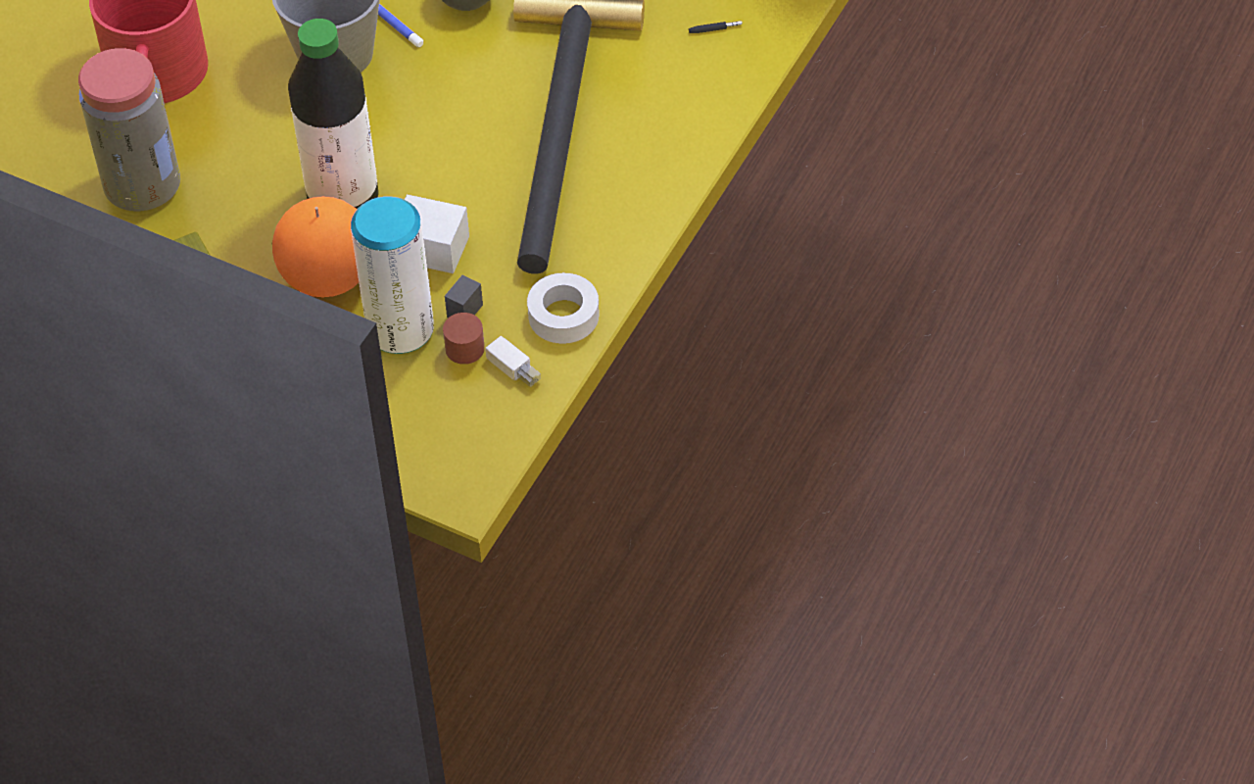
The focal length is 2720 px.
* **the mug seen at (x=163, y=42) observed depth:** 2.25 m.
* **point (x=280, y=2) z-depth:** 2.28 m.
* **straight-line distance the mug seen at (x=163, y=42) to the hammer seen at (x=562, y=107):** 0.33 m.
